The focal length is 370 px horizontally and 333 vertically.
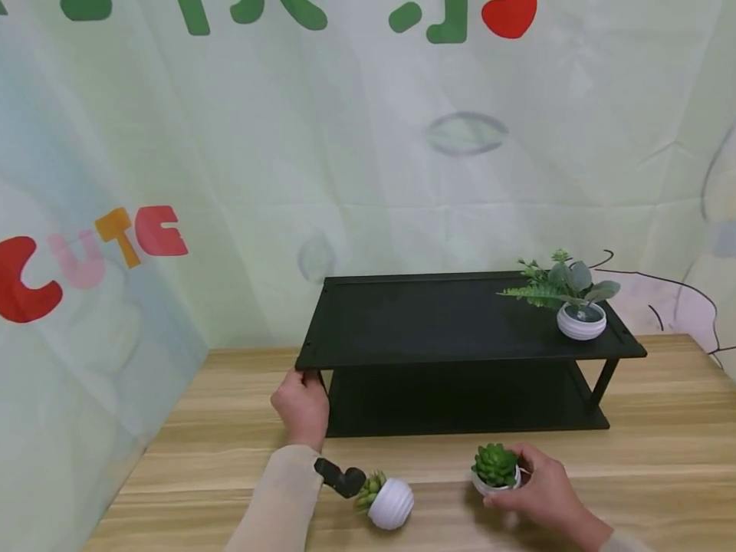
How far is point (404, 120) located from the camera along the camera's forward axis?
518 mm

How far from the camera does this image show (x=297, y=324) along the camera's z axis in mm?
749

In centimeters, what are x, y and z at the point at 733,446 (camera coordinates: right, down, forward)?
(54.4, 28.3, 49.4)

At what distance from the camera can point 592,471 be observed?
497 mm

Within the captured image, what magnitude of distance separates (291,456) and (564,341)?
38.7 centimetres

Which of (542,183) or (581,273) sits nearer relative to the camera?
(581,273)

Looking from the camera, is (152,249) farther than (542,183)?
Yes

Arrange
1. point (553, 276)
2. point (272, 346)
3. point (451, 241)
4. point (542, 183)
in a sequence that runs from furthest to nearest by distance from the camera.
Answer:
1. point (272, 346)
2. point (451, 241)
3. point (542, 183)
4. point (553, 276)

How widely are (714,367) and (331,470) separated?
703 millimetres

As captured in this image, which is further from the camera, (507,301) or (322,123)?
(507,301)

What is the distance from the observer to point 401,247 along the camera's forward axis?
633mm

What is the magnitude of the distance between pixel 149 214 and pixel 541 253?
63.6 cm

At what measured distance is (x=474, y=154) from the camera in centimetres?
53.9

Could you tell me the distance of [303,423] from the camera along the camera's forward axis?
0.47 m

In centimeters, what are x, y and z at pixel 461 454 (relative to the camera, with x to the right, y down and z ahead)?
(14.2, 29.8, 55.1)

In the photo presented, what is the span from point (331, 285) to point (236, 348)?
274 mm

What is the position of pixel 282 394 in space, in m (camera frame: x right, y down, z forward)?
(-0.104, 0.163, 0.480)

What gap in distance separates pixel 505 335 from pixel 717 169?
446mm

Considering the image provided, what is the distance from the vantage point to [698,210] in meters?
0.56

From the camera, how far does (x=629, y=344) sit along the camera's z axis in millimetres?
474

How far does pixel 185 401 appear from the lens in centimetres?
70.4

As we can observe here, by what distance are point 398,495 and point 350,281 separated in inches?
14.02

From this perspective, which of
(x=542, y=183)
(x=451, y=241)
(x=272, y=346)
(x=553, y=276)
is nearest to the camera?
(x=553, y=276)
